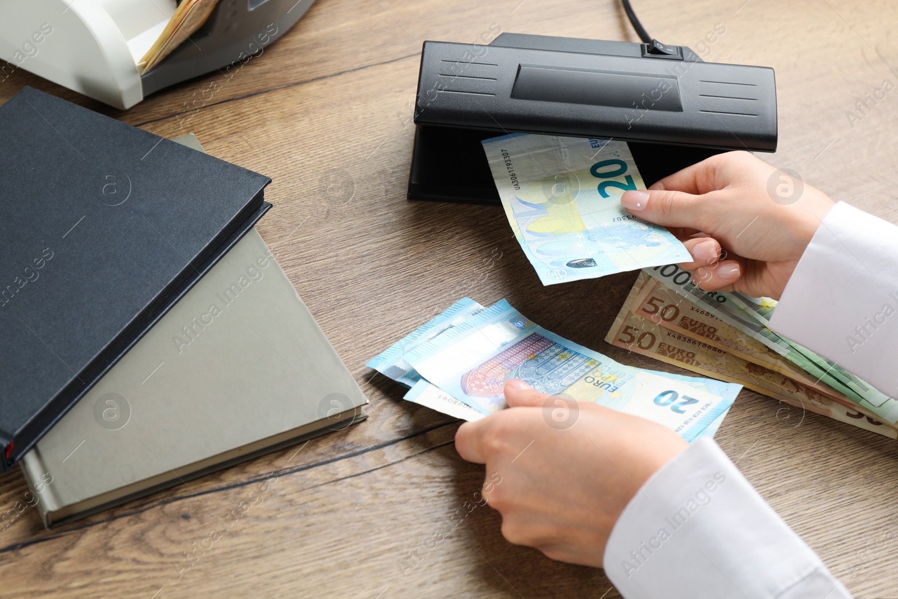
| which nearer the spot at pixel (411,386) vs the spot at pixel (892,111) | the spot at pixel (411,386) |
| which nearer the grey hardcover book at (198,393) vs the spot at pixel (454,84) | the grey hardcover book at (198,393) |
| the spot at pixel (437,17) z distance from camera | 618 millimetres |
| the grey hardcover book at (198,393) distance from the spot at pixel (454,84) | 196 millimetres |
